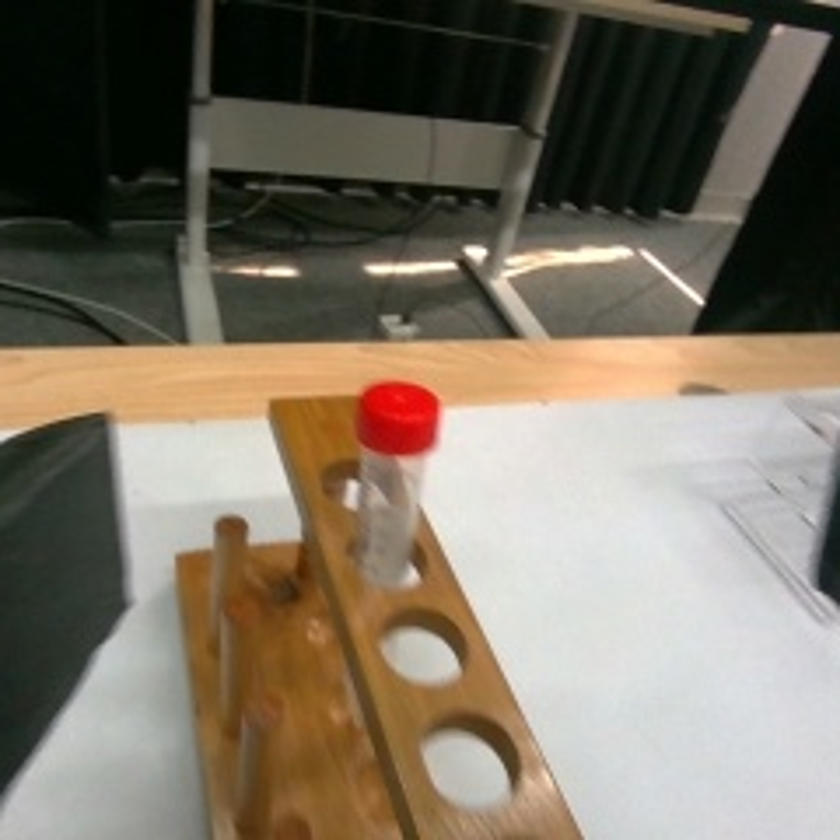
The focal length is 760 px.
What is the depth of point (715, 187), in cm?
270.3
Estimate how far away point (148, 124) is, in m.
2.014
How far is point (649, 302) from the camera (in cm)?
206.3
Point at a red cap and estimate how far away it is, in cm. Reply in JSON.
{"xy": [397, 404], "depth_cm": 18.7}
